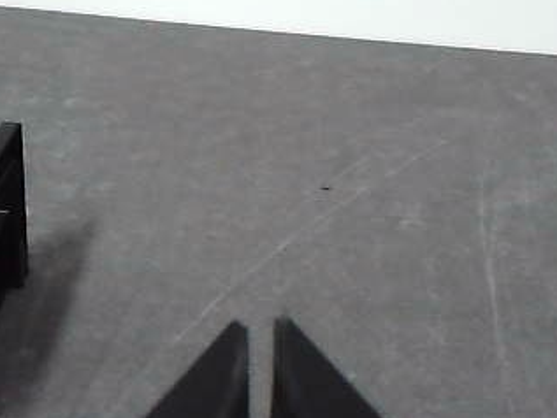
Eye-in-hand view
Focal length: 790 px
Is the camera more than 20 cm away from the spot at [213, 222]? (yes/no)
yes
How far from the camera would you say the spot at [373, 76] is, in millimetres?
655 mm
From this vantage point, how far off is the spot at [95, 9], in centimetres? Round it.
71 cm
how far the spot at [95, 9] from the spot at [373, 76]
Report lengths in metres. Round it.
0.26 m
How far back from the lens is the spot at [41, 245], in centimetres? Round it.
39 cm
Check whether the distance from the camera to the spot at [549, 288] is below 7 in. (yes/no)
no
